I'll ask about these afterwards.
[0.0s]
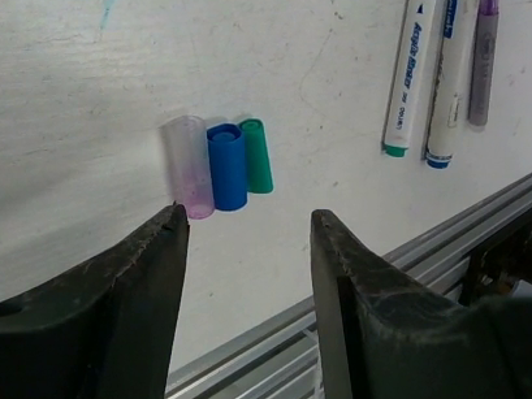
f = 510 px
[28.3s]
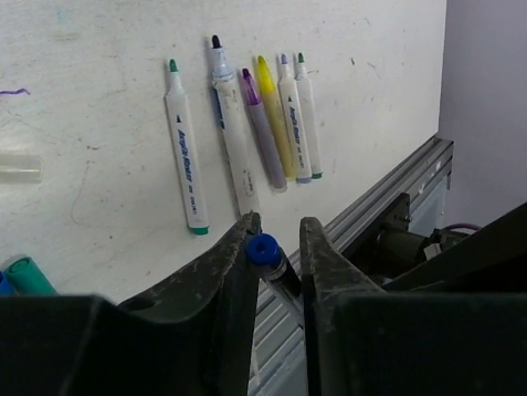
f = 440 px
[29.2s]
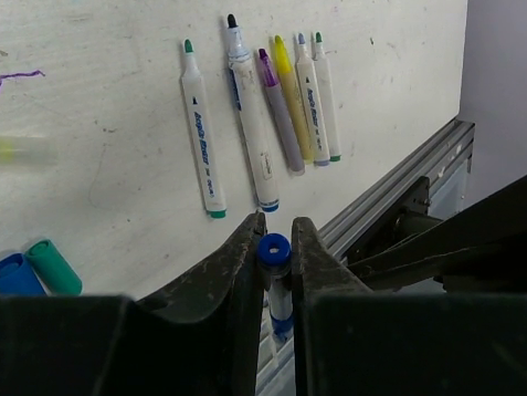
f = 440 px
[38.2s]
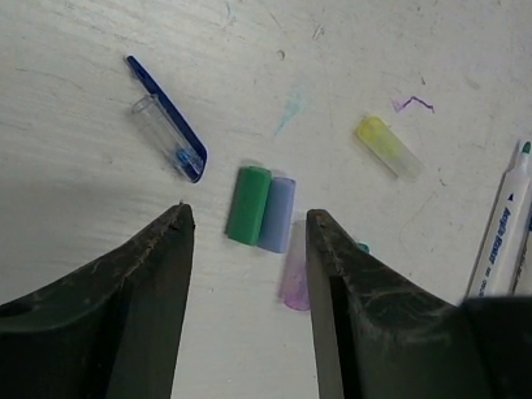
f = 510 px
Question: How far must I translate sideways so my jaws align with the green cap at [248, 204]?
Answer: Left 0.2 cm.

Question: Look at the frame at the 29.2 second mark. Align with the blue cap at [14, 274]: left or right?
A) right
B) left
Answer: B) left

